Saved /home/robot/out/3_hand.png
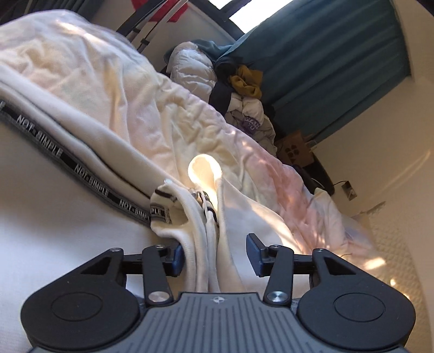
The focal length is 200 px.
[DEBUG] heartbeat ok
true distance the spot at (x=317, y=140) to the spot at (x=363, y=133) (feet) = 1.8
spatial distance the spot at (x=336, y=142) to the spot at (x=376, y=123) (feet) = 1.8
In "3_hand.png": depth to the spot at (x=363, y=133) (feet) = 5.5
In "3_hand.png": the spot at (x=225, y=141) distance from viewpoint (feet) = 1.4
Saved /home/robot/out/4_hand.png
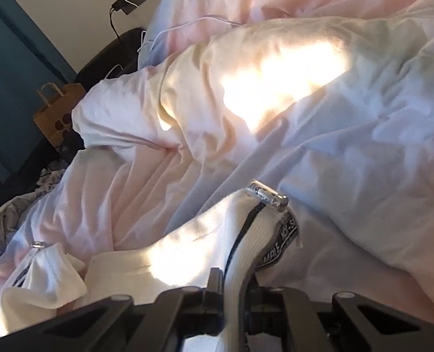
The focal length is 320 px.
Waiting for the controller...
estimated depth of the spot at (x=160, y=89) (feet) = 1.5
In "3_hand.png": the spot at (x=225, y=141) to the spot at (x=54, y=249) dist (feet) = 1.2
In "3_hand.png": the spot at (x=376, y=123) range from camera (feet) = 5.2
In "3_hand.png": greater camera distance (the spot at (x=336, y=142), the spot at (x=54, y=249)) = spot at (x=336, y=142)
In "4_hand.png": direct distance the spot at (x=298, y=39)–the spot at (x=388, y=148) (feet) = 0.4
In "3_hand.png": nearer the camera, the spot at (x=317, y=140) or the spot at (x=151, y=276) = spot at (x=151, y=276)
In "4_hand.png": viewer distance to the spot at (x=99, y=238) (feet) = 1.2
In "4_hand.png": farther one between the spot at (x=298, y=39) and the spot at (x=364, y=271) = spot at (x=298, y=39)
